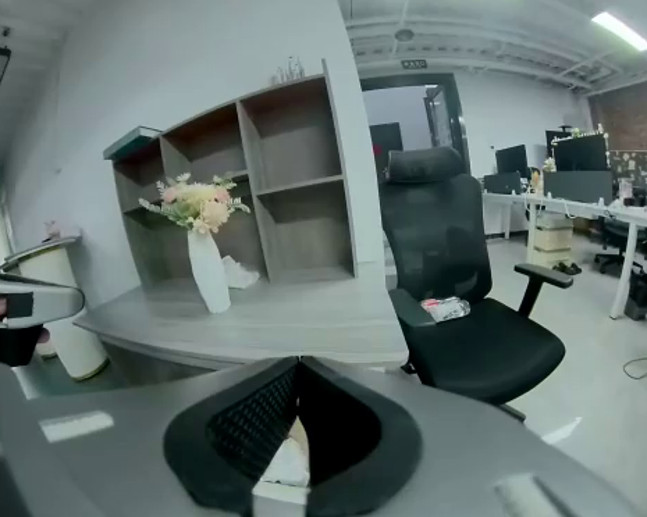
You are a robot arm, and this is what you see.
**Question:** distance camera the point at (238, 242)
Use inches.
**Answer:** 28.7 inches

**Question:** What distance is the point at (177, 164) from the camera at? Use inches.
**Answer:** 23.4 inches

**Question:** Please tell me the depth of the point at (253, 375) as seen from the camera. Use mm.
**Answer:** 79 millimetres

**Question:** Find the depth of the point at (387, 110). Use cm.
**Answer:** 282.4 centimetres

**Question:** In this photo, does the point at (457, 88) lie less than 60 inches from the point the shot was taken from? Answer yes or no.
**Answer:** no

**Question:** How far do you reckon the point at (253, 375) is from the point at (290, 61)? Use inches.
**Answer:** 29.3 inches

